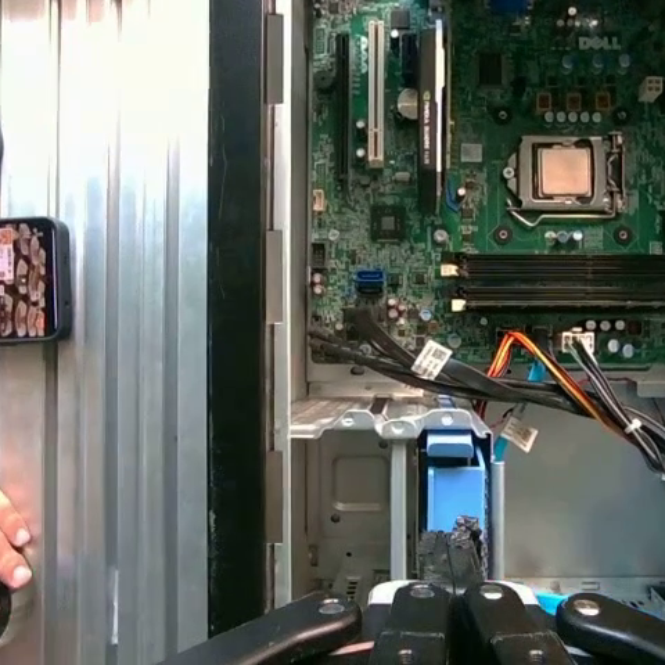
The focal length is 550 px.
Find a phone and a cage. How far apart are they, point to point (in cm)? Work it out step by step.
Phone: at (18, 277), depth ≈ 34.2 cm
Cage: at (351, 485), depth ≈ 35.1 cm
Difference in the image plane ≈ 24.8 cm
Depth difference = 35.1 - 34.2 = 0.9 cm
Total distance = √(difference in the image plane² + depth difference²) = √(24.8² + 0.9²) = 24.8 cm
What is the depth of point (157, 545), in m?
0.355
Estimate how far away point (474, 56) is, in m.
0.339
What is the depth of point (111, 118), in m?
0.355
